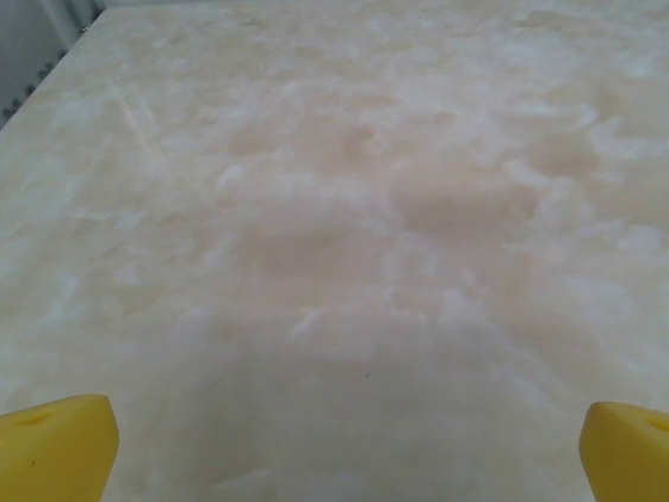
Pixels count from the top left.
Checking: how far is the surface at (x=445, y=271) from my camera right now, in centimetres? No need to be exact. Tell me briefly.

Its depth is about 21 centimeters.

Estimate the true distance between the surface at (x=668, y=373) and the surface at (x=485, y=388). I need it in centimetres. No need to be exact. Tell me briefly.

It comes to 7 centimeters.

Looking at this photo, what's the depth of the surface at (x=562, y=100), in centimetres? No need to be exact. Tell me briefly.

Maybe 27 centimeters.

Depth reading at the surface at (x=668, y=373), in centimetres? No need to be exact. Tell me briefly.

About 17 centimeters.

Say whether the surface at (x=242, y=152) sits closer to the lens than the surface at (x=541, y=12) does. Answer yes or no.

yes

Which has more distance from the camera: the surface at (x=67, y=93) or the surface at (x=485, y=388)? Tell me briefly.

The farther one is the surface at (x=67, y=93).

